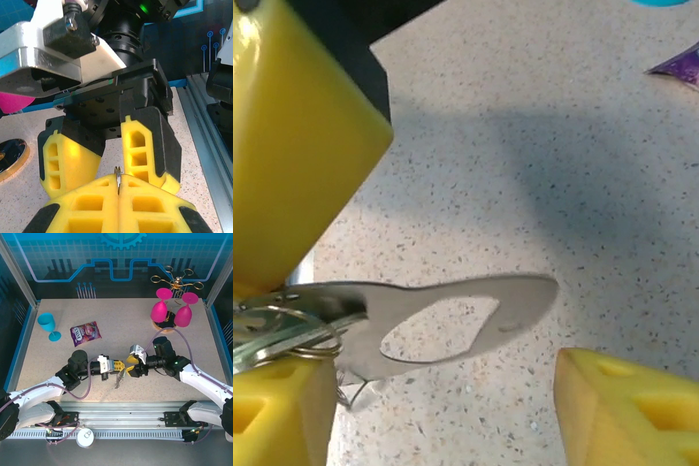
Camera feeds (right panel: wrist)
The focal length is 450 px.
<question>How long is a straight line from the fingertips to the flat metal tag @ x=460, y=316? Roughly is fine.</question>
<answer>roughly 8 inches</answer>
